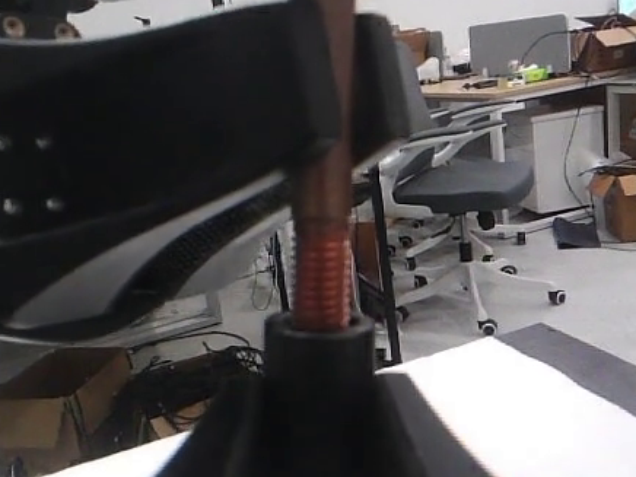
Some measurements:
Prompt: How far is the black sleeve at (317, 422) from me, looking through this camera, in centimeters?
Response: Close to 10.5 cm.

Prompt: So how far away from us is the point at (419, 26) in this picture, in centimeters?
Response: I'd say 454.6 cm.

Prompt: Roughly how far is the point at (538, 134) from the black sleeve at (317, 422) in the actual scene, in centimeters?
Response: That's roughly 348.2 cm.

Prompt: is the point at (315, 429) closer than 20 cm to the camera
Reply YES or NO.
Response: YES

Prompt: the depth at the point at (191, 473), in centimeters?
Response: 8.5 cm or so.

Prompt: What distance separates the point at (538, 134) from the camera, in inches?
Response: The camera is 133.3 in from the point at (538, 134).

